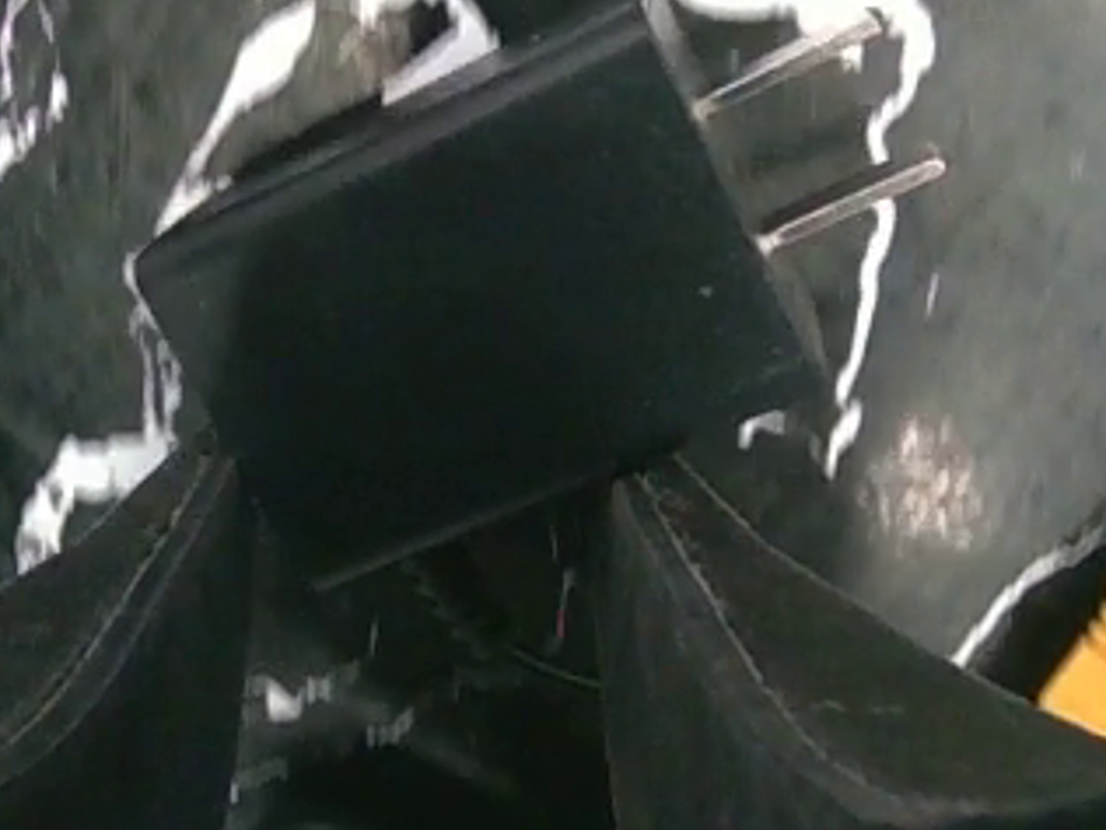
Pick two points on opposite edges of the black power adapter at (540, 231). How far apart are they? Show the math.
True size ≈ 3.6 cm
Edge pixels: (469, 67), (641, 462)
Size in pixels = √((641 − 469)² + (462 − 67)²) = 431 px
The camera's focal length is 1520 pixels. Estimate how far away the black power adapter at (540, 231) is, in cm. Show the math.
Depth = focal length × true size ÷ size in pixels = 1520 × 3.6 ÷ 431 = 12.7 cm
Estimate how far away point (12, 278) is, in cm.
15.8
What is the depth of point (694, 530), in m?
0.111
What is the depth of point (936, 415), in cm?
14.5
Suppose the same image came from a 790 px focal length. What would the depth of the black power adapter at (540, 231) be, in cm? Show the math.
Depth = focal length × true size ÷ size in pixels = 790 × 3.6 ÷ 431 = 6.6 cm
